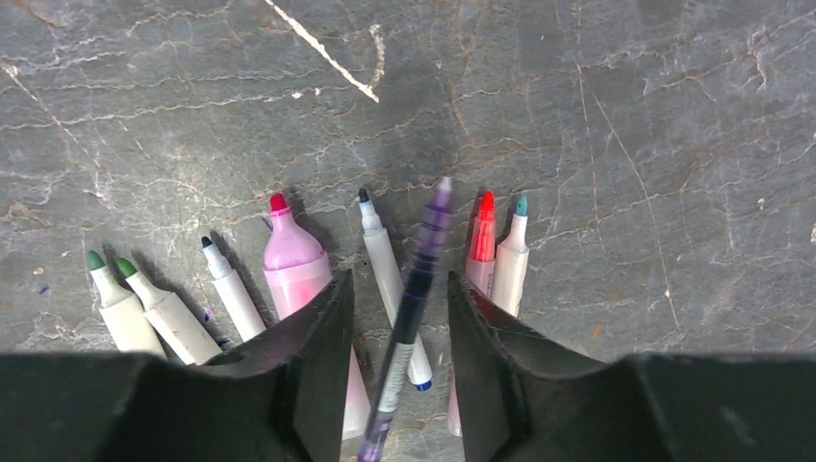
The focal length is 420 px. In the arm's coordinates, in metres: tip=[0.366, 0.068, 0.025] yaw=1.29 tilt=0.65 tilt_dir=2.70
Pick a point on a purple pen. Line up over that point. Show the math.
Purple pen: pixel (437, 211)
Spot straight below the gripper: (398, 269)
Error right in the image ≈ 0.016 m
Error up in the image ≈ 0.021 m
Image right, in the arm's axes = (cos(yaw), sin(yaw)) = (cos(1.29), sin(1.29)) = (0.277, 0.961)
Image up, in the arm's axes = (-sin(yaw), cos(yaw)) = (-0.961, 0.277)
Move = error right × image right + error up × image up = 0.016 × (0.277, 0.961) + 0.021 × (-0.961, 0.277) = (-0.016, 0.021) m
Target = tip + move = (0.366, 0.068) + (-0.016, 0.021) = (0.350, 0.089) m
Length of the move = √((-0.016)² + 0.021²) = 0.026 m
Lined up before the move (within 0.02 m)? 0.026 ≥ 0.02, so no
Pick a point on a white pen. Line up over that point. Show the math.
White pen: pixel (375, 235)
Spot straight below the gripper: (398, 269)
Error right in the image ≈ -0.008 m
Error up in the image ≈ 0.014 m
Image right, in the arm's axes = (cos(yaw), sin(yaw)) = (cos(1.29), sin(1.29)) = (0.277, 0.961)
Image up, in the arm's axes = (-sin(yaw), cos(yaw)) = (-0.961, 0.277)
Move = error right × image right + error up × image up = -0.008 × (0.277, 0.961) + 0.014 × (-0.961, 0.277) = (-0.016, -0.004) m
Target = tip + move = (0.366, 0.068) + (-0.016, -0.004) = (0.350, 0.064) m
Length of the move = √((-0.016)² + (-0.004)²) = 0.016 m
Lined up before the move (within 0.02 m)? 0.016 < 0.02, so yes
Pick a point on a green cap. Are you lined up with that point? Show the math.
Green cap: pixel (126, 267)
Spot straight below the gripper: (398, 269)
Error right in the image ≈ -0.100 m
Error up in the image ≈ 0.003 m
Image right, in the arm's axes = (cos(yaw), sin(yaw)) = (cos(1.29), sin(1.29)) = (0.277, 0.961)
Image up, in the arm's axes = (-sin(yaw), cos(yaw)) = (-0.961, 0.277)
Move = error right × image right + error up × image up = -0.100 × (0.277, 0.961) + 0.003 × (-0.961, 0.277) = (-0.031, -0.095) m
Target = tip + move = (0.366, 0.068) + (-0.031, -0.095) = (0.335, -0.027) m
Length of the move = √((-0.031)² + (-0.095)²) = 0.100 m
Lined up (within 0.02 m)? 0.100 ≥ 0.02, so no
